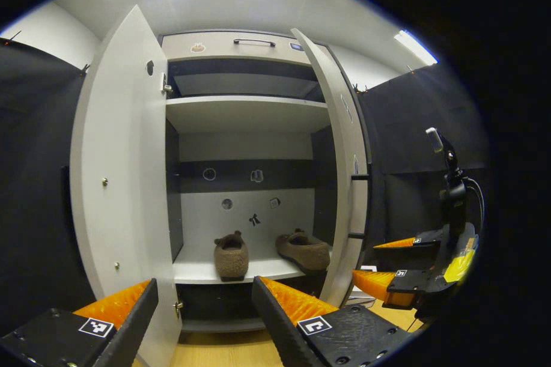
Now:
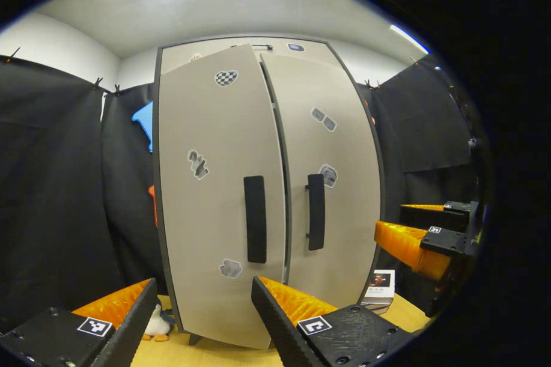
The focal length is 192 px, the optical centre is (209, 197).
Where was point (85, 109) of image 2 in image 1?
[69, 95]
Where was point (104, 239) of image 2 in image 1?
hidden
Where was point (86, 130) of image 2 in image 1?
[66, 116]
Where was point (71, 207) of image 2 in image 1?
[45, 196]
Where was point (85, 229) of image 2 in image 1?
[58, 220]
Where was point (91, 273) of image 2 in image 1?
[64, 267]
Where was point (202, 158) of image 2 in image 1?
moved
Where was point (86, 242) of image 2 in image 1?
[59, 234]
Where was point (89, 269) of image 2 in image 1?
[63, 264]
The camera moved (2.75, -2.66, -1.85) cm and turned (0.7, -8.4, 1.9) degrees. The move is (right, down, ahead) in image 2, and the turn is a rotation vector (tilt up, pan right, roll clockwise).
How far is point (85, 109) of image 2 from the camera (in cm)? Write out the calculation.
Match in image 1: (69, 95)
Lens distortion: too large to triangulate
Depth ≈ 75.6 cm
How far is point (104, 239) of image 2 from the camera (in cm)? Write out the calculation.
Match in image 1: hidden, so can't triangulate
Depth ≈ 79.8 cm
